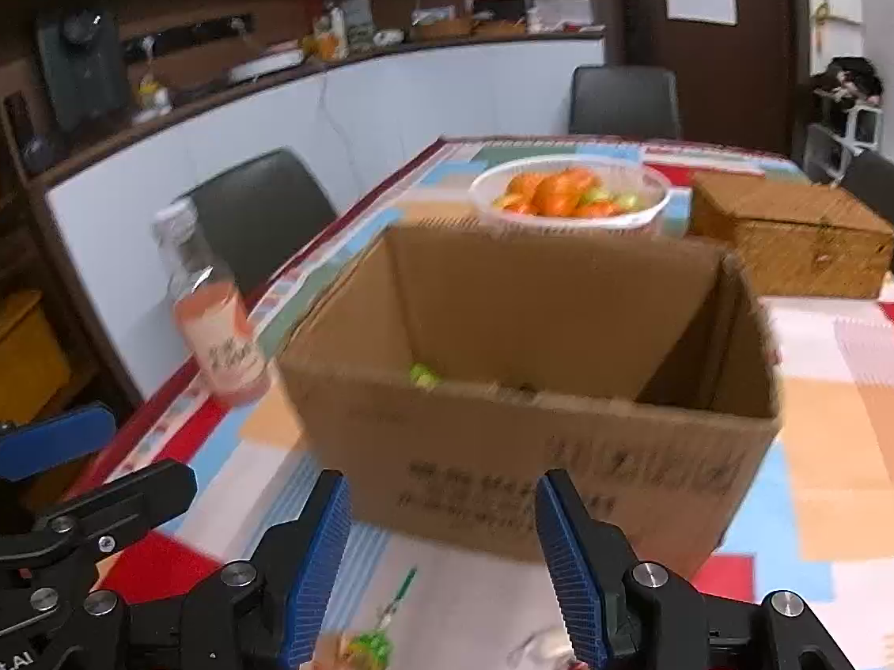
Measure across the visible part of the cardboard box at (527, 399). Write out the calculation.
Real size: about 19.8 cm
Edge pixels: (512, 557), (543, 233)
Apparent size = sqrt((543 - 512)^2 + (557 - 233)^2) = 325 px
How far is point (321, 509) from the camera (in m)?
0.101
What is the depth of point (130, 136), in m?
0.830
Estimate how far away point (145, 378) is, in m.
0.973
